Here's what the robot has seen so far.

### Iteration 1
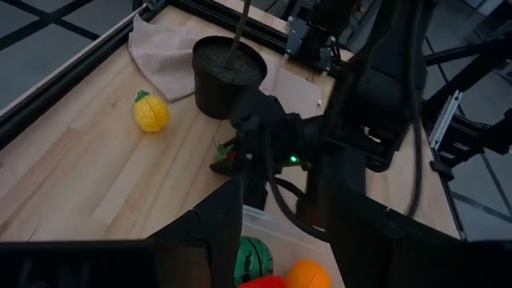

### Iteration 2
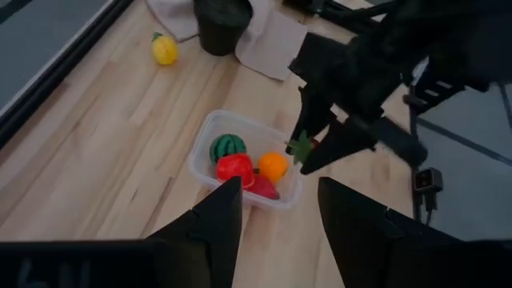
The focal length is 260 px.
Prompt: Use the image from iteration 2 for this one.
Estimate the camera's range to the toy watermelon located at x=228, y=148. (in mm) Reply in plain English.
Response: Estimated at 417 mm.

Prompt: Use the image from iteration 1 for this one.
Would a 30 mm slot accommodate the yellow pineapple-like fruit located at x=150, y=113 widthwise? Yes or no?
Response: No

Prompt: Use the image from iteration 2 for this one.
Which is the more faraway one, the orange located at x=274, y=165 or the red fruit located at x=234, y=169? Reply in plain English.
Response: The orange, I'd say.

